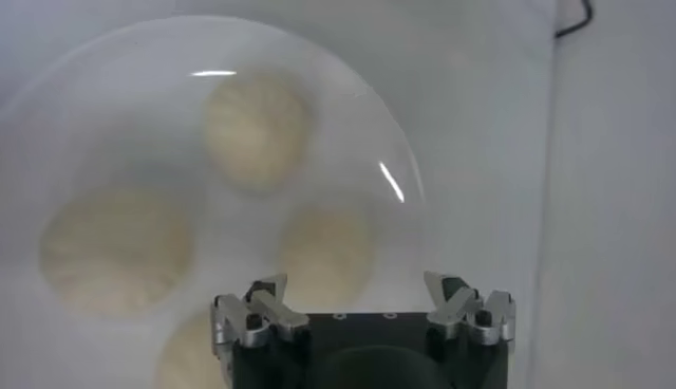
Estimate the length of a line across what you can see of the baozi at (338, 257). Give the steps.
Actual span ≈ 8.2 cm
Endpoints: (279, 257), (374, 257)
Apparent span = 374 − 279 = 95 px
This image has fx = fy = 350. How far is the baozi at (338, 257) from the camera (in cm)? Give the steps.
Depth = focal length × actual span ÷ apparent span = 350 × 8.2 ÷ 95 = 30.2 cm
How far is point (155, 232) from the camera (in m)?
0.238
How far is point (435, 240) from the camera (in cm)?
33.9
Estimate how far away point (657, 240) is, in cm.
30.9
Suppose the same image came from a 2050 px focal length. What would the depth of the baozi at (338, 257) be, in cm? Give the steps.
Depth = focal length × actual span ÷ apparent span = 2050 × 8.2 ÷ 95 = 176.9 cm
